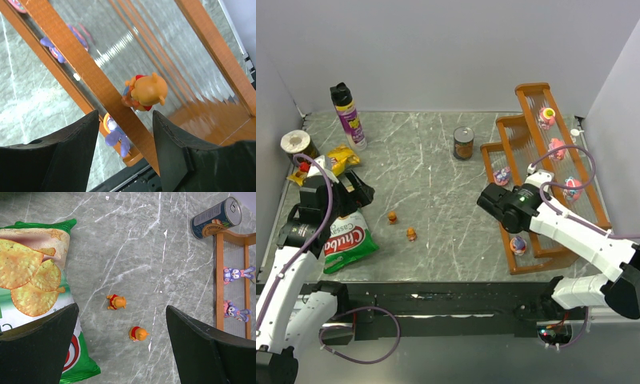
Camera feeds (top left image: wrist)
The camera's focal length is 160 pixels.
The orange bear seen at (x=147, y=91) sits 4.6 centimetres from the gripper's fingertips.
